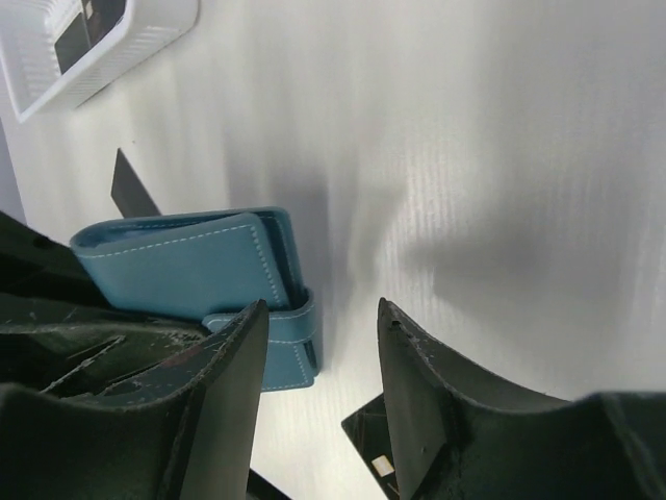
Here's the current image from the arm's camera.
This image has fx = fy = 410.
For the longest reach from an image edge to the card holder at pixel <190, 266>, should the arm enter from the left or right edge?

right

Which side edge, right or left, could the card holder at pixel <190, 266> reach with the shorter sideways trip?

left

